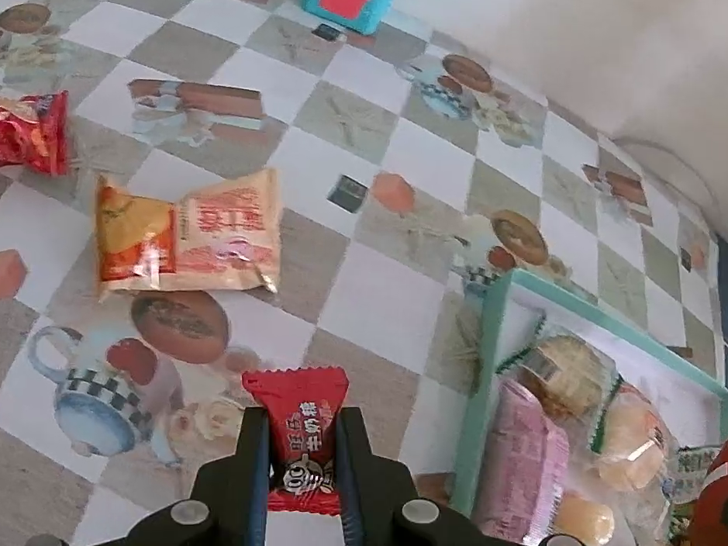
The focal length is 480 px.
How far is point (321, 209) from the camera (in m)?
0.284
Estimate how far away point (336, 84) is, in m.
0.332
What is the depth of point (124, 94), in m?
0.285
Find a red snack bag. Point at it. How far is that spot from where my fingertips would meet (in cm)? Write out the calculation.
Where the fingertips would meet: at (295, 424), depth ~ 13.1 cm
Red snack bag: at (300, 402), depth ~ 11.7 cm
Ahead = object depth - fingertip depth = 11.7 - 13.1 = -1.4 cm
Right of the fingertips ~ 0.1 cm
Down from the fingertips ~ -0.9 cm
Total distance = sqrt(ahead**2 + right**2 + down**2) = sqrt((-1.4)**2 + 0.1**2 + (-0.9)**2) = 1.7 cm
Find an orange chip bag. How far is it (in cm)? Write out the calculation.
Location: (219, 238)
Edges: (96, 234), (279, 229)
Apparent size = sqrt((279 - 96)**2 + (234 - 229)**2) = 183 px
Real size ~ 9.2 cm
Depth = focal length * real size / apparent size = 480 * 9.2 / 183 = 24.1 cm
